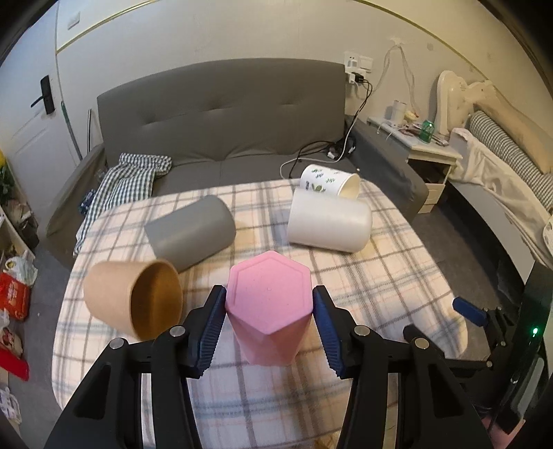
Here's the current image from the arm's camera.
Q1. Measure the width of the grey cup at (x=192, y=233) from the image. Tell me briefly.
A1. The width of the grey cup at (x=192, y=233) is 0.070 m.

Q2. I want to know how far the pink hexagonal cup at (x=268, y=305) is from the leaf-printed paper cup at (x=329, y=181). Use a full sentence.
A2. The distance from the pink hexagonal cup at (x=268, y=305) to the leaf-printed paper cup at (x=329, y=181) is 0.245 m.

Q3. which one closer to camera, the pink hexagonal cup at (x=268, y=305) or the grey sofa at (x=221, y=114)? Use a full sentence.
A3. Of the pink hexagonal cup at (x=268, y=305) and the grey sofa, the one in front from the camera's view is the pink hexagonal cup.

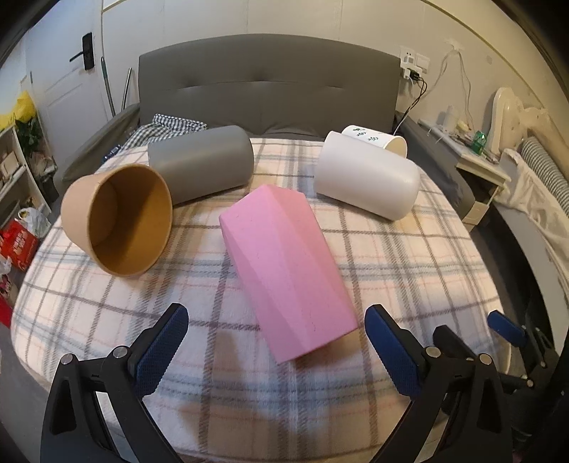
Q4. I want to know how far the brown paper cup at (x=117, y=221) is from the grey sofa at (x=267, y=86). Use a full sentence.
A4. The distance from the brown paper cup at (x=117, y=221) to the grey sofa is 0.799 m.

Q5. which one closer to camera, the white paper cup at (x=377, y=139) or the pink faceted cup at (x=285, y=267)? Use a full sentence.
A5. Of the white paper cup at (x=377, y=139) and the pink faceted cup at (x=285, y=267), the one in front from the camera's view is the pink faceted cup.

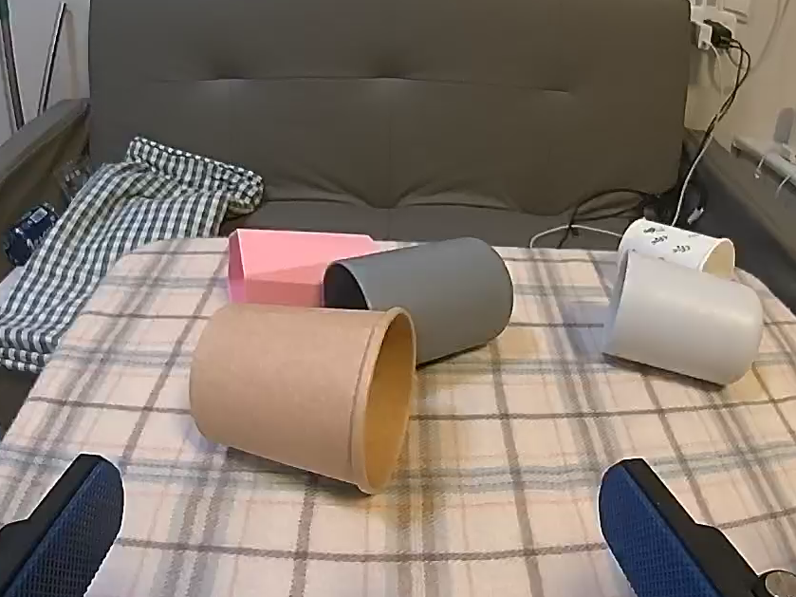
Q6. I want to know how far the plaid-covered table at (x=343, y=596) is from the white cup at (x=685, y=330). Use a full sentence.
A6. The distance from the plaid-covered table to the white cup at (x=685, y=330) is 0.256 m.

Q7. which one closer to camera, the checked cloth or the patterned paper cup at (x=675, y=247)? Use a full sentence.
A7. Of the checked cloth and the patterned paper cup at (x=675, y=247), the one in front from the camera's view is the patterned paper cup.

